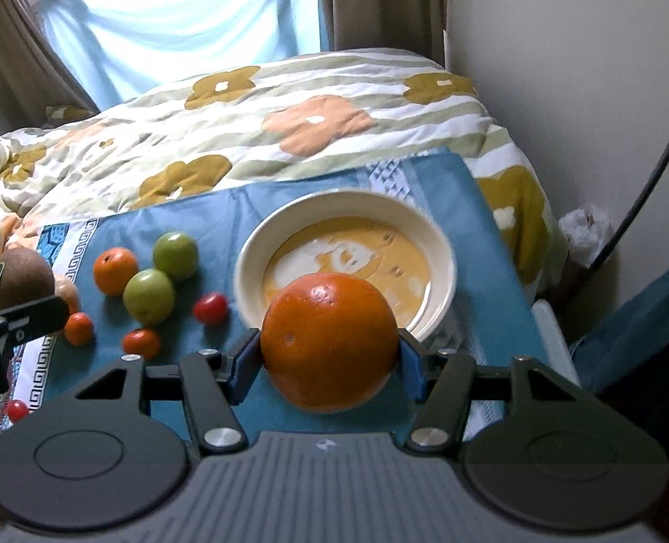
more distant of the big orange located at [330, 342] / the surface at [288, 86] = surface at [288, 86]
real distance the flowered quilt located at [273, 118] to the bowl located at [433, 245] (inches) = 28.8
nearer of the mandarin located at [115, 271] and the flowered quilt located at [273, 118] = mandarin
nearer the camera, the cherry tomato located at [210, 309] or the surface at [393, 327] = surface at [393, 327]
the cherry tomato located at [210, 309] to the mandarin located at [115, 271] straight line (inches) = 5.1
lens-to-bowl located at [433, 245] distance (inches) = 13.0
distance to the surface at [433, 284] minus distance to the surface at [95, 384] (inches) = 9.6
depth to the surface at [408, 242] (inches) = 13.9
